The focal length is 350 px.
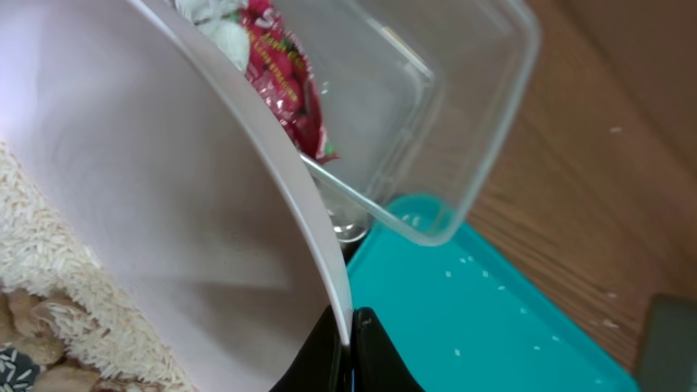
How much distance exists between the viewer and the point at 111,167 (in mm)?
121

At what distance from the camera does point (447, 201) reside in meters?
0.222

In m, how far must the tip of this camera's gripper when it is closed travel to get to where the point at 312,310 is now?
0.015

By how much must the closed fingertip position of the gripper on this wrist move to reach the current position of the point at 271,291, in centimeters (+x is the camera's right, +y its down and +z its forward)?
(-2.4, -0.4, 1.7)

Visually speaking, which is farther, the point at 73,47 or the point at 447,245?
the point at 447,245

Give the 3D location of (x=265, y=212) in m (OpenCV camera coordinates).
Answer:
(-0.024, 0.004, 0.100)

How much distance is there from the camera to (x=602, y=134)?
0.444 meters

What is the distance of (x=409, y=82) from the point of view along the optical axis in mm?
327

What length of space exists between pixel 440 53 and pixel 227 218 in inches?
10.34

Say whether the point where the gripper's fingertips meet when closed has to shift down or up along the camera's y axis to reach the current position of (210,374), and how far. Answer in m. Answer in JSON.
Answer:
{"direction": "down", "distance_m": 0.037}

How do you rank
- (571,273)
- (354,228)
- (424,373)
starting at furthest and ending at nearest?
(571,273)
(424,373)
(354,228)

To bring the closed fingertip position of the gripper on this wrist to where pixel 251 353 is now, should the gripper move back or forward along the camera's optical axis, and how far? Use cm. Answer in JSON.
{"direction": "forward", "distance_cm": 3.3}

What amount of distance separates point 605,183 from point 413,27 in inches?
12.90

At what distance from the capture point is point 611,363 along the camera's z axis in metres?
0.392

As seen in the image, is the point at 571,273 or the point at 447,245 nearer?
the point at 447,245

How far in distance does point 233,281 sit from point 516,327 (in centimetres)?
33.2

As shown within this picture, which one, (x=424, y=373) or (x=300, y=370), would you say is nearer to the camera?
(x=300, y=370)

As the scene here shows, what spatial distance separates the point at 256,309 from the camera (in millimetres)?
119

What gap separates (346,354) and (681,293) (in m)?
0.629

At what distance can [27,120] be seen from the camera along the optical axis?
0.395ft

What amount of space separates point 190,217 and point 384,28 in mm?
266

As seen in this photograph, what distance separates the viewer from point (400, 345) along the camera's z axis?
0.301 meters

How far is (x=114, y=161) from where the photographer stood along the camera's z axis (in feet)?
0.392

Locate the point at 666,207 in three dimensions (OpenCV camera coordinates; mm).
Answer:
(445, 15, 489)

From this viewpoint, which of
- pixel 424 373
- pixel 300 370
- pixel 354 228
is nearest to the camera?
pixel 300 370

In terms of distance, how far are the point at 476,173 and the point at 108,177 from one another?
0.189 m

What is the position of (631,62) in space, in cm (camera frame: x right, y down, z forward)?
(37.2, -17.7, 46.0)
